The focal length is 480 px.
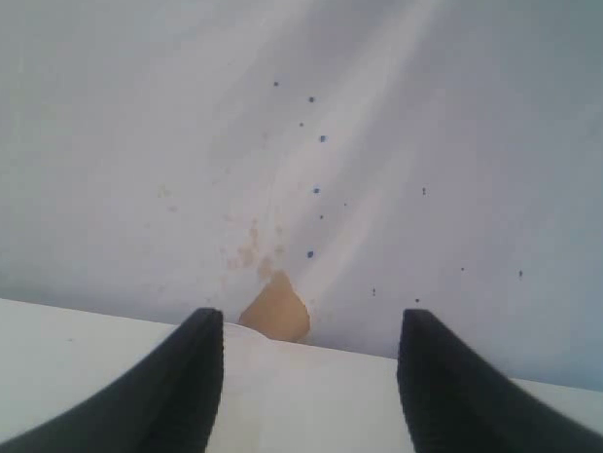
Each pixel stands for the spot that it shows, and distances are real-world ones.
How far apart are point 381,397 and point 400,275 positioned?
0.20 m

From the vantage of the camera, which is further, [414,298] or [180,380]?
[414,298]

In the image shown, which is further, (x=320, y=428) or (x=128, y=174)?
(x=128, y=174)

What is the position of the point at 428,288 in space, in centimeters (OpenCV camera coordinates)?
(19.9, 9.7, 75.5)

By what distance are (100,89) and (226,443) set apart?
18.52 inches

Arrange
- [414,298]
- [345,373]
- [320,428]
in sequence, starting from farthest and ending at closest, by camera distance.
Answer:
[414,298]
[345,373]
[320,428]

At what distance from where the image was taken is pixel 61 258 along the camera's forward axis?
69.1 centimetres

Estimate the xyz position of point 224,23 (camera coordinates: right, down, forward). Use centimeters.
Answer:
(-10.4, -27.3, 63.9)

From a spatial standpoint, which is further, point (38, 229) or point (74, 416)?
point (38, 229)

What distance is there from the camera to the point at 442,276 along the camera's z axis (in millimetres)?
753

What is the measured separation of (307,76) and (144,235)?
325mm

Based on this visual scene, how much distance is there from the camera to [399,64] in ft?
2.21

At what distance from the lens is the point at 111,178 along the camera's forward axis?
26.49 inches

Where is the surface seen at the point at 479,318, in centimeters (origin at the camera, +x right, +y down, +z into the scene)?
(28.5, 14.6, 77.5)

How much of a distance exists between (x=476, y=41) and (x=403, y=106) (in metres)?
0.14

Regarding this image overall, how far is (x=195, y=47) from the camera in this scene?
0.64 m

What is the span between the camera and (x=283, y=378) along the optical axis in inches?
24.33

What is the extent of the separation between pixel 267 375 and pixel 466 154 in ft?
1.39

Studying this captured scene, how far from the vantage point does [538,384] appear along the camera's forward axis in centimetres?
73.6

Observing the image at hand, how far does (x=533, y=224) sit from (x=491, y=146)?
143mm

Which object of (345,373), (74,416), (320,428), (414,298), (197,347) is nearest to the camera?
(74,416)

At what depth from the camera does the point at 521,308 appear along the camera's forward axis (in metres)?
0.78

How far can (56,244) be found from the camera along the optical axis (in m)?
0.69
